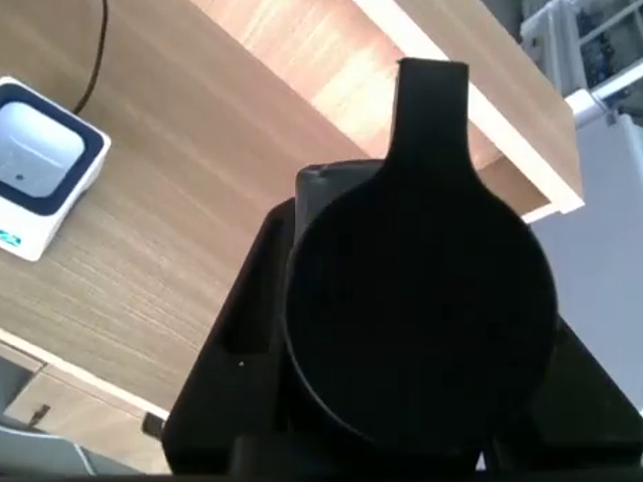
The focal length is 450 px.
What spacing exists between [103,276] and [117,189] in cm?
8.0

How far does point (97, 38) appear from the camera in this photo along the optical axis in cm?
42.5

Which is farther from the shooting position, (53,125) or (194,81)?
(194,81)

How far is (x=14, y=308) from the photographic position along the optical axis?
322mm

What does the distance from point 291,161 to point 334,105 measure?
0.360 feet

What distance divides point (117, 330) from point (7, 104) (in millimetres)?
183

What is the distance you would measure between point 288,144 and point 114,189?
209 millimetres

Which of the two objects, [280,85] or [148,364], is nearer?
[148,364]

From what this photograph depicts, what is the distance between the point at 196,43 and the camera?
492 mm

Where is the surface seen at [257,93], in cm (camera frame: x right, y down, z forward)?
(-7.7, -17.4, 52.1)

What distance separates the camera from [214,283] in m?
0.419

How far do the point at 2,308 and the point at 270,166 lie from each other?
282 millimetres

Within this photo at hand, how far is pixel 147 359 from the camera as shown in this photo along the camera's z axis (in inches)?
14.35

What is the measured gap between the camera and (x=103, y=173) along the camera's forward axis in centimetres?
38.9

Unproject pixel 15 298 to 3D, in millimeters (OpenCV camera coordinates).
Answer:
(-223, 42, 324)

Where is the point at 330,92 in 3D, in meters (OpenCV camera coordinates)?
(0.010, -0.189, 0.560)

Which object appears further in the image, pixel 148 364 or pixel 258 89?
pixel 258 89

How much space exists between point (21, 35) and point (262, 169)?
245mm

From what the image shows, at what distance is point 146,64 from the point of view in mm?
447

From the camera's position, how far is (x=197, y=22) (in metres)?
0.502

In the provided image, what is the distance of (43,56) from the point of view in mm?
390
